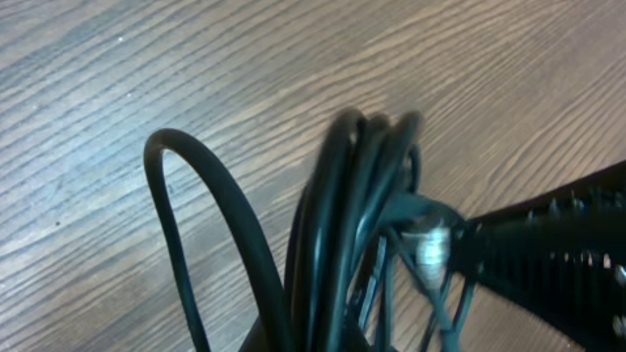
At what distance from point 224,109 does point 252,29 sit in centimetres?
6.9

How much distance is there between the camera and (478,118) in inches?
16.04

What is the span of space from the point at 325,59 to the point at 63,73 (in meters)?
0.190

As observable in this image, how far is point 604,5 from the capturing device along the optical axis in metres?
0.522

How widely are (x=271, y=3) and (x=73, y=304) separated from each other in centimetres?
25.5

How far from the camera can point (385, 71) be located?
0.372m

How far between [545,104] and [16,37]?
47.2 cm

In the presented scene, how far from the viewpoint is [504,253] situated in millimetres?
155

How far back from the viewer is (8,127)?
0.254 metres

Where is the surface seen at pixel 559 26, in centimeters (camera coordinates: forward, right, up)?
(48.0, 28.3, 17.1)

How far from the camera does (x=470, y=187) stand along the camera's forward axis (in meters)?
0.391

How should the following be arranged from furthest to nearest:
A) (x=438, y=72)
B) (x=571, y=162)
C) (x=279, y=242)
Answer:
(x=571, y=162) > (x=438, y=72) > (x=279, y=242)

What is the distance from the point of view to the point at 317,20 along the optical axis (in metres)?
0.352

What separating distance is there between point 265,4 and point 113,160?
0.545 ft

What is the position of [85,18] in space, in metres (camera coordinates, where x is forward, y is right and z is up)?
(0.280, -0.151, 0.104)

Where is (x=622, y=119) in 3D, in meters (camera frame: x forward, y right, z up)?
(0.501, 0.371, 0.067)

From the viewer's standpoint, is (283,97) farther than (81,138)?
Yes

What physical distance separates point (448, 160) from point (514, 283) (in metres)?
0.240

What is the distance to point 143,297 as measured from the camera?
0.270 metres

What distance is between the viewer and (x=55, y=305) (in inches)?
9.87

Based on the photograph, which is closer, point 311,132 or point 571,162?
point 311,132

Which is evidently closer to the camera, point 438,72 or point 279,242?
point 279,242

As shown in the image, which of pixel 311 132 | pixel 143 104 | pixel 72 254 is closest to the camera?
pixel 72 254
